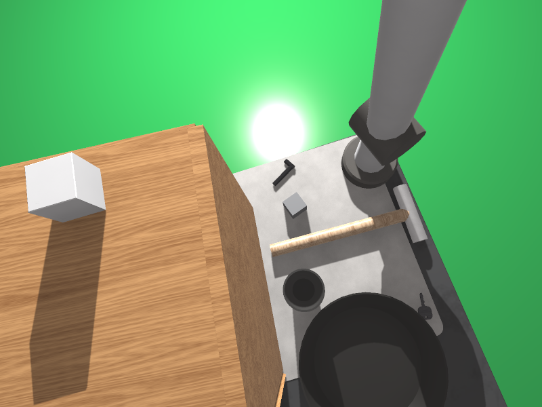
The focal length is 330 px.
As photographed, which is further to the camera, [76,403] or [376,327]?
[376,327]

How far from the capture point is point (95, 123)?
1777 mm

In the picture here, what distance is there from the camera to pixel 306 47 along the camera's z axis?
1776mm

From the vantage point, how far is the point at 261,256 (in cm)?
64.7

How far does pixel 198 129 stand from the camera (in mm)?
335

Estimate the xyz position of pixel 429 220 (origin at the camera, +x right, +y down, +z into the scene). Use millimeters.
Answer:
(710, 78, 1494)

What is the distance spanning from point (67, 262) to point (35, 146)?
184.5 cm

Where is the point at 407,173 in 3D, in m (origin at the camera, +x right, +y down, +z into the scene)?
(0.638, -0.138, 1.556)

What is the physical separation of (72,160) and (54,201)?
0.039 m

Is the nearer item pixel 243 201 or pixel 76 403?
pixel 76 403

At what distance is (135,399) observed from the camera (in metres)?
0.278

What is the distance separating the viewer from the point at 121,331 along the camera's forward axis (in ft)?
0.961

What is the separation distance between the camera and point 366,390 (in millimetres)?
576

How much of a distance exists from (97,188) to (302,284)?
1.377ft

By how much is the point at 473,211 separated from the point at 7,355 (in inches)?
64.99

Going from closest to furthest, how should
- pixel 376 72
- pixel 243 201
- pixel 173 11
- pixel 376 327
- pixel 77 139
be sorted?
pixel 376 72
pixel 243 201
pixel 376 327
pixel 77 139
pixel 173 11

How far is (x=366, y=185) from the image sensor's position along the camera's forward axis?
25.44 inches

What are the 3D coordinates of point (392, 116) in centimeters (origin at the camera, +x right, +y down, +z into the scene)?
(14.9, -10.7, 40.8)

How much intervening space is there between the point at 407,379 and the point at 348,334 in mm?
120

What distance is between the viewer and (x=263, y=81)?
68.83 inches

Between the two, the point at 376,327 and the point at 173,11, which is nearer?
the point at 376,327

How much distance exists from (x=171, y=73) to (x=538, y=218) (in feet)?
6.272

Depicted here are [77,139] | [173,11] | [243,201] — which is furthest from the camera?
[173,11]
